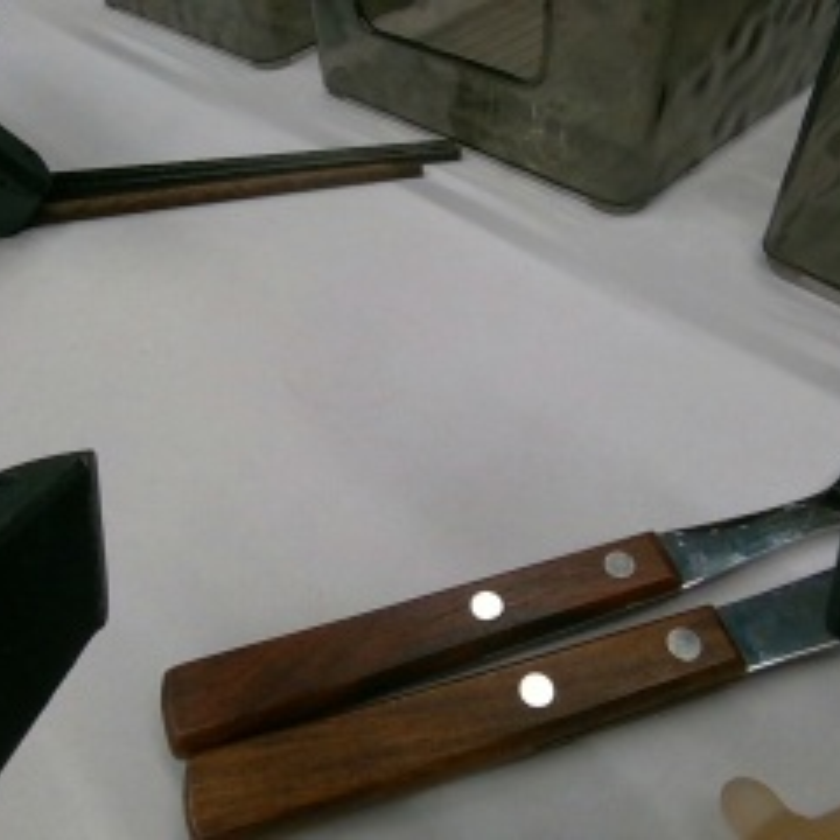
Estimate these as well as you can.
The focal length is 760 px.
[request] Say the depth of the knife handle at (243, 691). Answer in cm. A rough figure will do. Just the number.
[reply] 13
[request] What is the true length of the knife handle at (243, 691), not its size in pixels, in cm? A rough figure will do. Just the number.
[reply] 10
